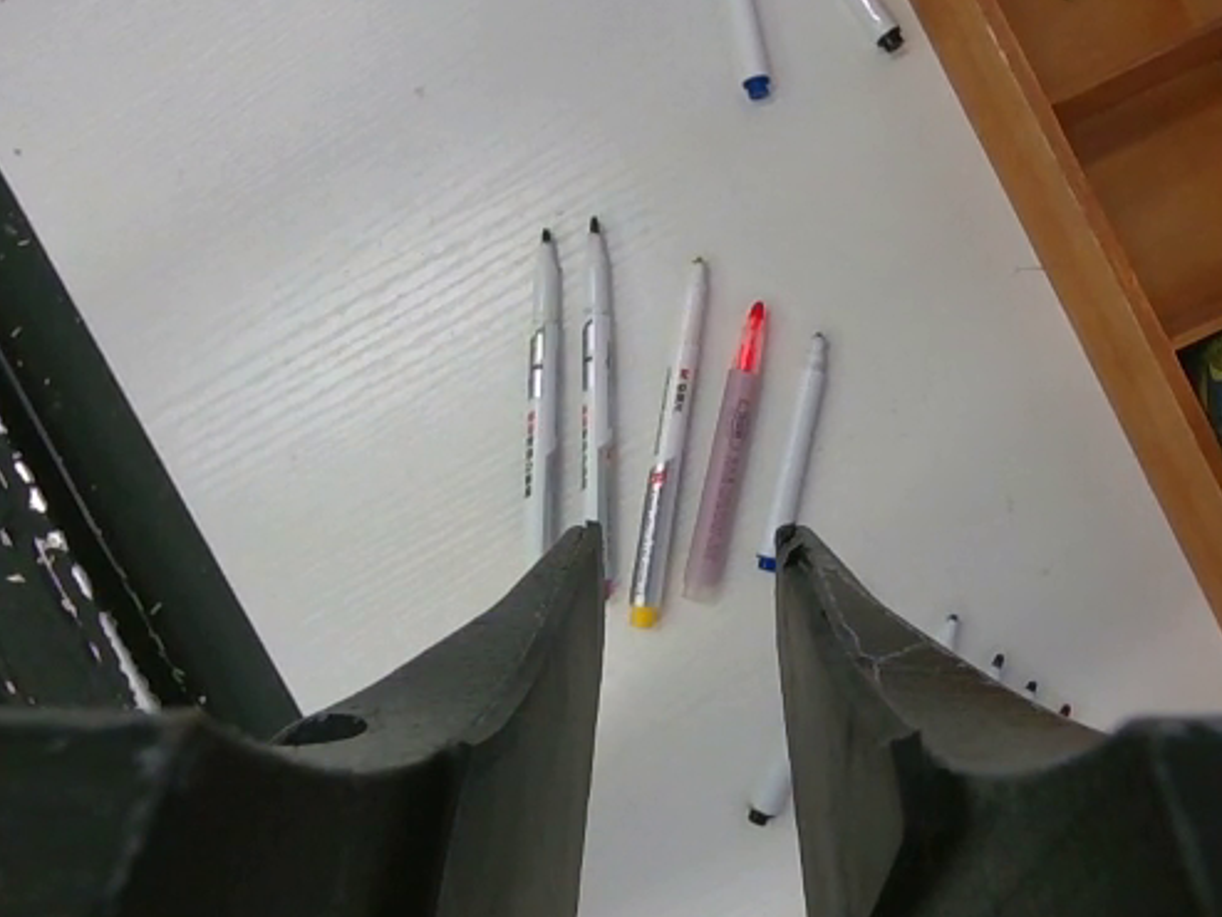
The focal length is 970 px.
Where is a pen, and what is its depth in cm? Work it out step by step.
Position in the image: (655, 539)
Endpoints: (641, 626), (696, 259)
Apparent span = √((696 − 641)² + (626 − 259)²) = 371 px
Actual span ≈ 12.9 cm
Depth = focal length × actual span ÷ apparent span = 970 × 12.9 ÷ 371 = 33.7 cm
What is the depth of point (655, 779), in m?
0.334
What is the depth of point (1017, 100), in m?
0.298
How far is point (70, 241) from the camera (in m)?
0.356
